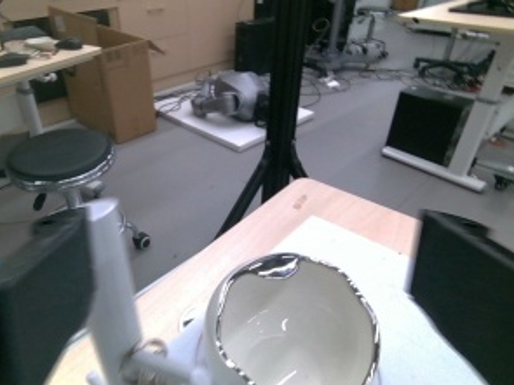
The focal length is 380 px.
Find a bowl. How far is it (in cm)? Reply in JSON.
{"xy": [290, 317], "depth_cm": 34.1}
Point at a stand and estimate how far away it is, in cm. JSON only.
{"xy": [279, 166], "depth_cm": 142.5}
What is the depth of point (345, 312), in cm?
31.2
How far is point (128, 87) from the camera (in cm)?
205.4
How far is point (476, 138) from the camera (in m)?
1.670
